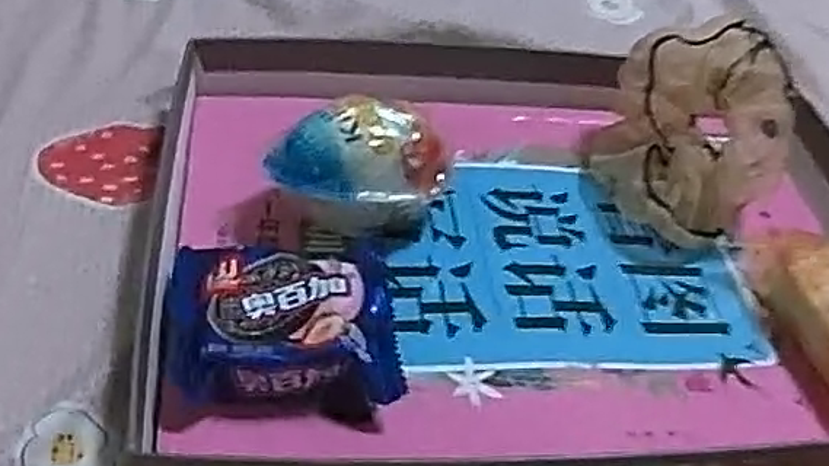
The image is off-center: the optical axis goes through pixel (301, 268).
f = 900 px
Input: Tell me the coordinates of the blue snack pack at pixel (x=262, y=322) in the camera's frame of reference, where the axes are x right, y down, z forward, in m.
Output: [-0.010, 0.010, 0.285]
